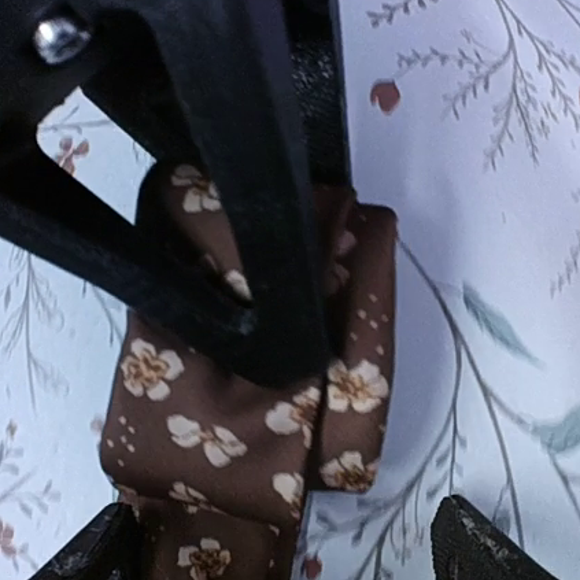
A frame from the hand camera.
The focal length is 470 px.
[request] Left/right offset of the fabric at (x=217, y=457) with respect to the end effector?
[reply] 0.012 m to the left
